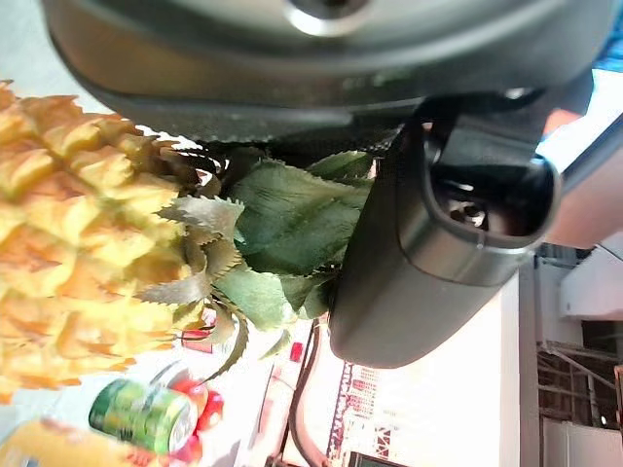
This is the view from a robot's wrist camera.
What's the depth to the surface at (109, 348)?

roughly 0.083 m

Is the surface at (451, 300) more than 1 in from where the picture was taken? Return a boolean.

true

